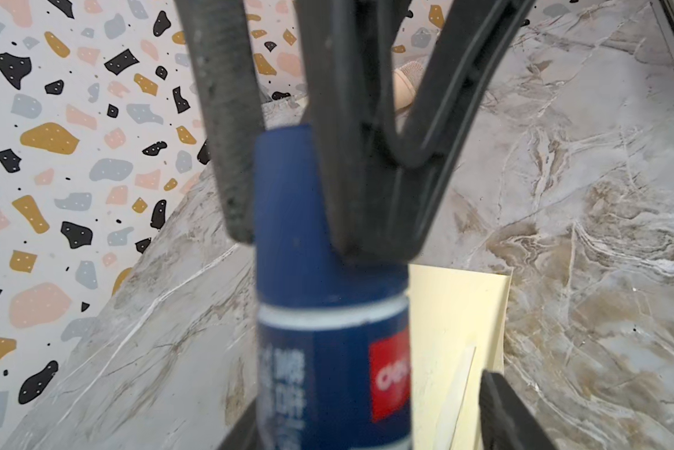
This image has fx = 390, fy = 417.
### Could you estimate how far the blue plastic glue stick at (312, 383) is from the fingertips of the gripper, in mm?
about 50mm

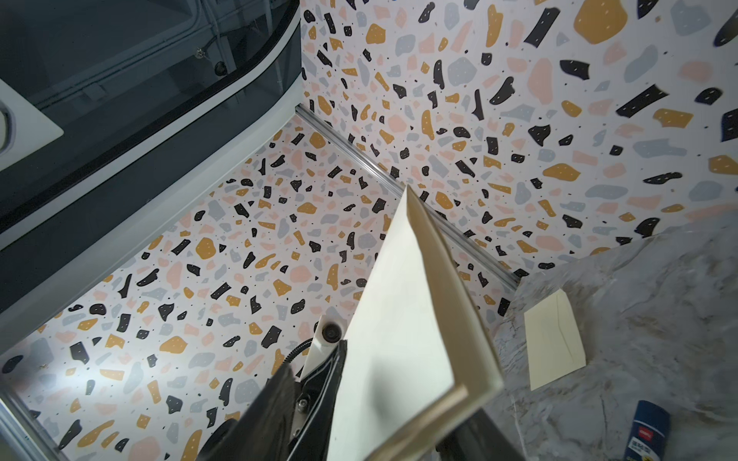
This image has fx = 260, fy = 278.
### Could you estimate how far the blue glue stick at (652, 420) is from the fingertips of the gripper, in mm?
about 409mm

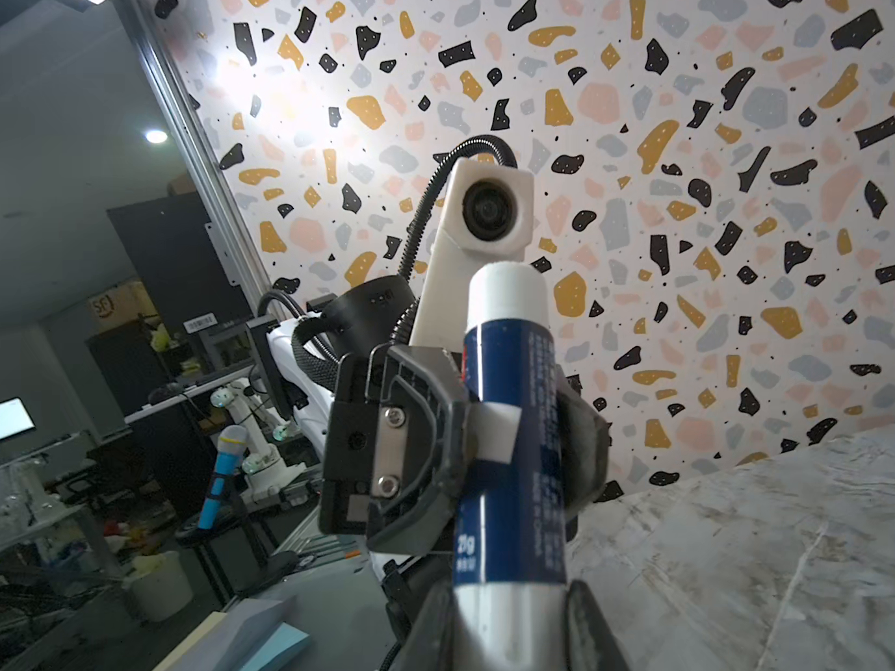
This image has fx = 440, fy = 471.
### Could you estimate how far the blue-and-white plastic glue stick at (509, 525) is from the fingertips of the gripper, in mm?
about 18mm

